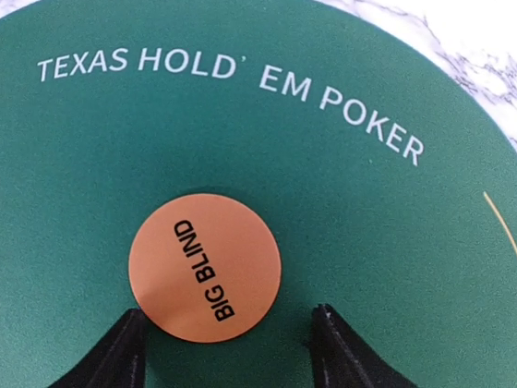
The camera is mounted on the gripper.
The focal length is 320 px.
| tip-to-orange disc at (205, 266) offset | 0.8 cm left, then 1.6 cm up, then 1.2 cm forward |
